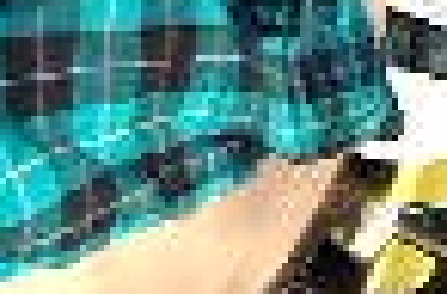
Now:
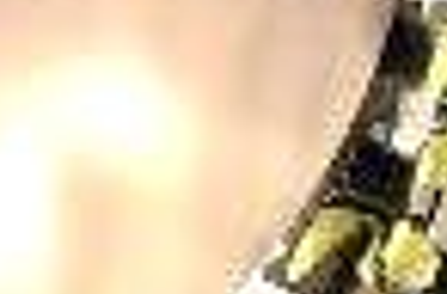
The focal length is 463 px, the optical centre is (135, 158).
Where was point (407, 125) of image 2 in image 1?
[369, 229]
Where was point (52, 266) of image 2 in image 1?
out of view
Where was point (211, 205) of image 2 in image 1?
out of view
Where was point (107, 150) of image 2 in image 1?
out of view
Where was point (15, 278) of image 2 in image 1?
out of view
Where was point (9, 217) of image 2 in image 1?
out of view
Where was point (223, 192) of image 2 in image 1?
out of view
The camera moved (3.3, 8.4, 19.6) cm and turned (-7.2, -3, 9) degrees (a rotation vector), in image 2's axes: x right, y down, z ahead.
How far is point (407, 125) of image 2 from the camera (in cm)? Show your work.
In image 1: (369, 229)
Lens distortion: too large to triangulate
Estimated depth ≈ 336.1 cm
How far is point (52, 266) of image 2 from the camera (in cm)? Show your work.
In image 1: out of view, so can't triangulate
Estimated depth ≈ 19.3 cm
